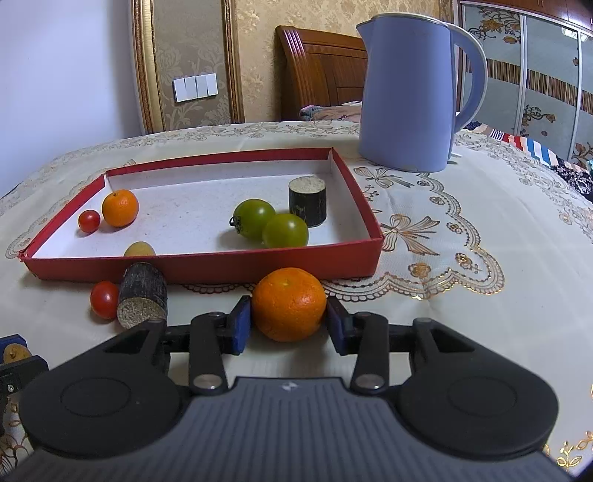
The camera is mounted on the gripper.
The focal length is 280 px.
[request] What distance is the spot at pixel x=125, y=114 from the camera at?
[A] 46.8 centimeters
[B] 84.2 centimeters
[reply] [B]
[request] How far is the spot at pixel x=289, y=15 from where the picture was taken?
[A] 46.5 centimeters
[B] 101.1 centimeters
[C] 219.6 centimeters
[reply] [B]
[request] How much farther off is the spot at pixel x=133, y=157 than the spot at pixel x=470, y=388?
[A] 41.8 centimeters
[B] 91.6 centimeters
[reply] [A]
